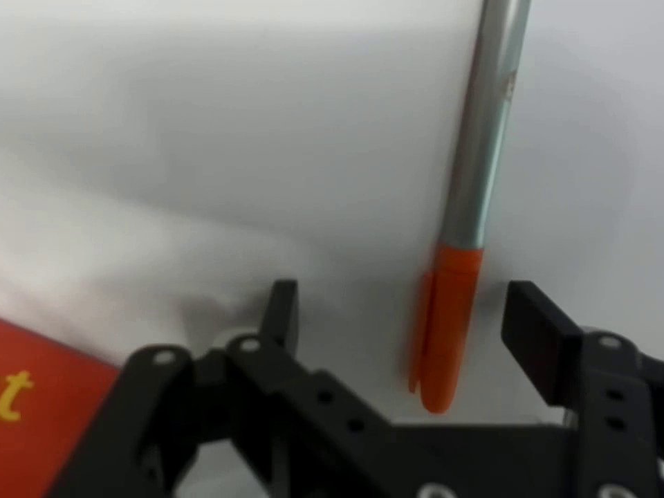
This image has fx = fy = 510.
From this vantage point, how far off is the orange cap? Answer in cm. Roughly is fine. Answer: 16
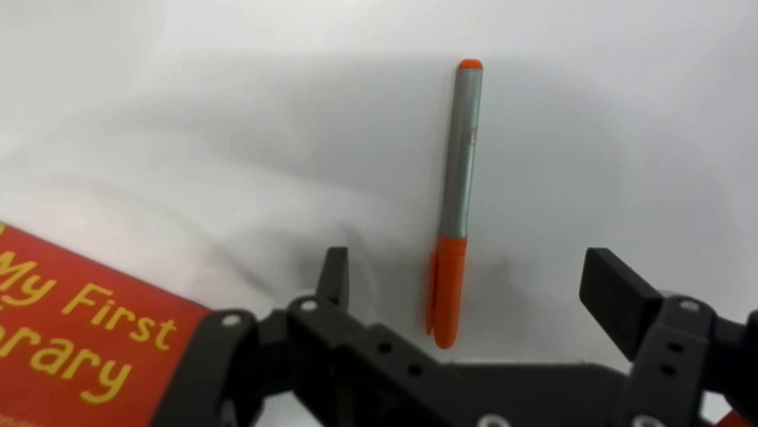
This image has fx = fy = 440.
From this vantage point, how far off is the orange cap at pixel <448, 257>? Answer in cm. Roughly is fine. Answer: 20
